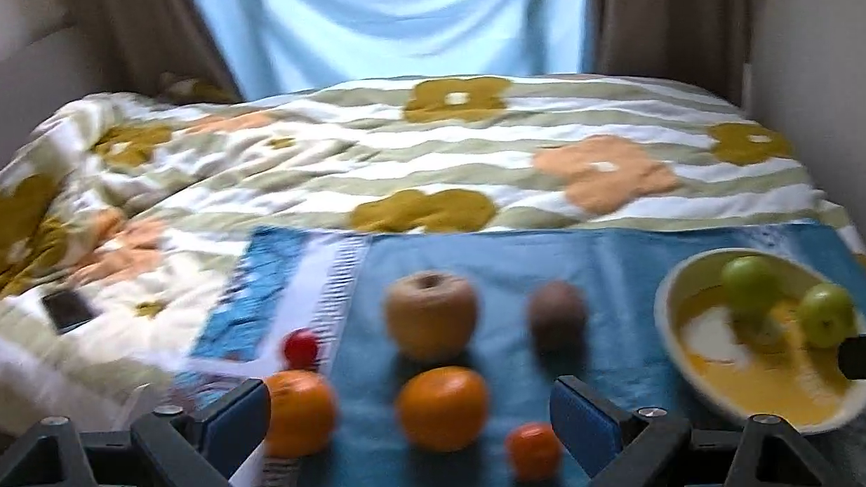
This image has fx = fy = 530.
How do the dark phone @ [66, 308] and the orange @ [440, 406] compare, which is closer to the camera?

the orange

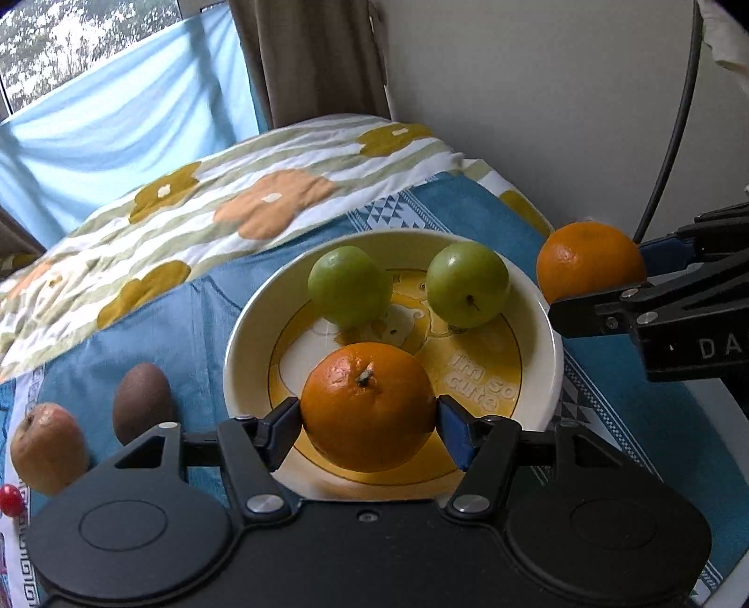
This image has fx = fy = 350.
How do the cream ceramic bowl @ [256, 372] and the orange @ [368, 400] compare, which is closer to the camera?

the orange

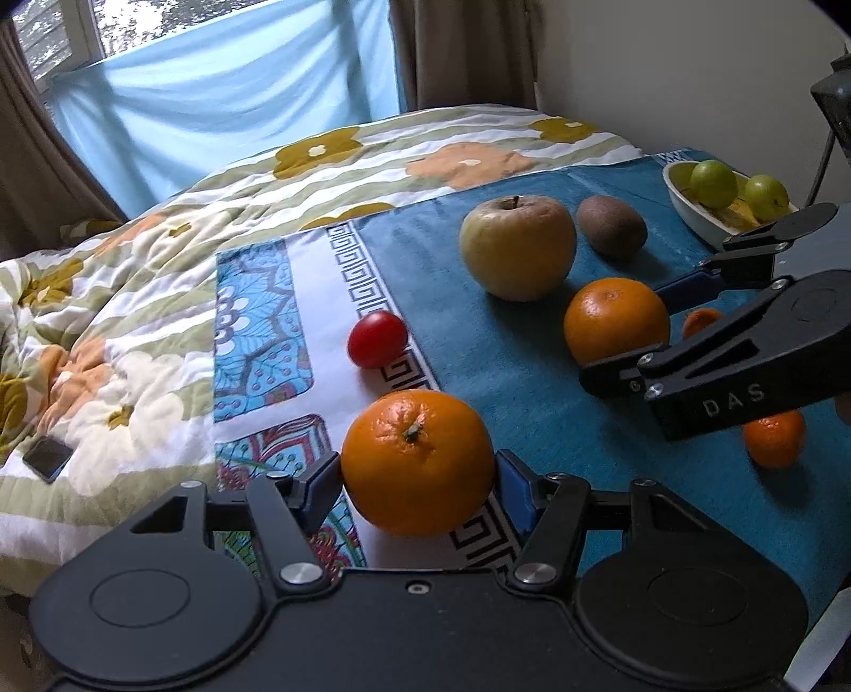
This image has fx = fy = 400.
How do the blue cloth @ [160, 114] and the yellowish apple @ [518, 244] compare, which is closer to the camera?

the yellowish apple

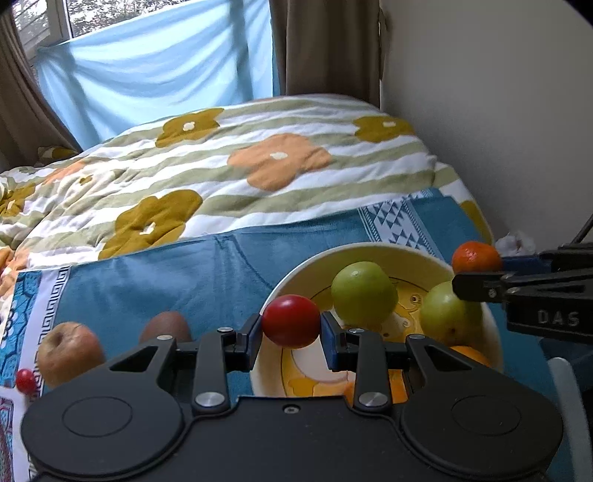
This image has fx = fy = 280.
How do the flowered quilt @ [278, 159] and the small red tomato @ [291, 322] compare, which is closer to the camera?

the small red tomato

